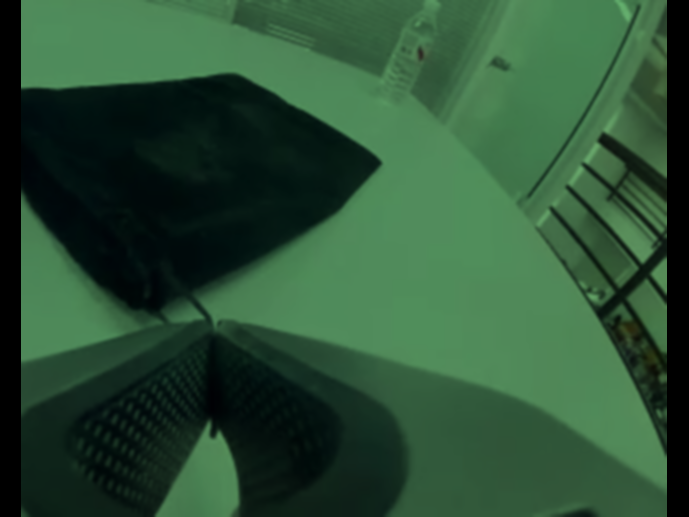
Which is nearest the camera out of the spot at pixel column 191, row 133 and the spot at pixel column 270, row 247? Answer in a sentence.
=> The spot at pixel column 270, row 247 is closer.
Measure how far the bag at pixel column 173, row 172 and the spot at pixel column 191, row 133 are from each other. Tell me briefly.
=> Looks like 65 mm.
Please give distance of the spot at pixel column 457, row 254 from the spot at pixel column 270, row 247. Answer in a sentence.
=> It's about 203 mm.
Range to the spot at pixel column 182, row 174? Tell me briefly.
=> Roughly 203 mm from the viewpoint.
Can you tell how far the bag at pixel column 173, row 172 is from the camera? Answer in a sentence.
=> It's about 199 mm away.
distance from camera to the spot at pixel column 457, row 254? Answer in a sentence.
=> The depth is 338 mm.
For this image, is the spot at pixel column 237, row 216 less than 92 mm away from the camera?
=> Nope
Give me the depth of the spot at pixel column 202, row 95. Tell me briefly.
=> Close to 300 mm.
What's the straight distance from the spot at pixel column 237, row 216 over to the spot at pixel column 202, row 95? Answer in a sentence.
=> I'd say 192 mm.
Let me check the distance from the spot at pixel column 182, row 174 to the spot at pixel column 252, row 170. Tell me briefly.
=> Roughly 62 mm.
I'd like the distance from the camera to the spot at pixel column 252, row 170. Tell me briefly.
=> Roughly 250 mm from the viewpoint.
